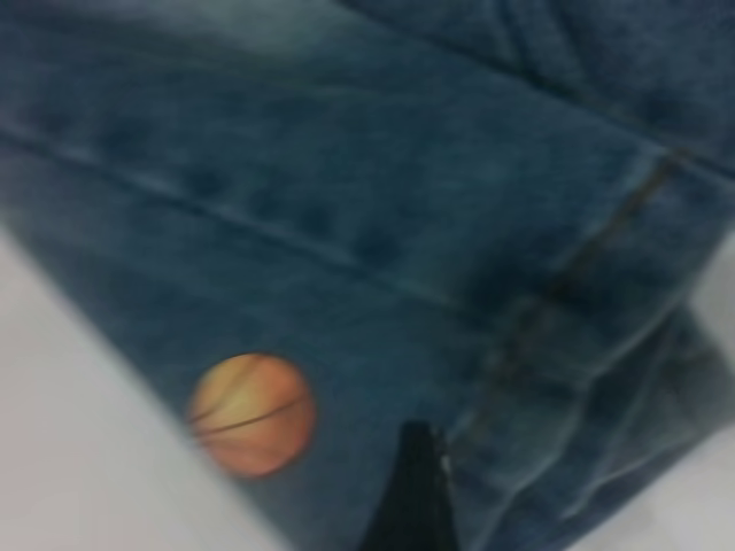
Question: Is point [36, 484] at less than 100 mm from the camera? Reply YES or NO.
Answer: NO

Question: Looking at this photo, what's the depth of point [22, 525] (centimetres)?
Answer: about 20.4 cm

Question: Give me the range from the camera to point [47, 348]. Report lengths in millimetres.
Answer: about 205 mm

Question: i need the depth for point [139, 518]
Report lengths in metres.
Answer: about 0.201 m

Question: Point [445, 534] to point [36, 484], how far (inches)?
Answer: about 6.2 in

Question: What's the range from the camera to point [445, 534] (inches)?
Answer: about 3.5 in

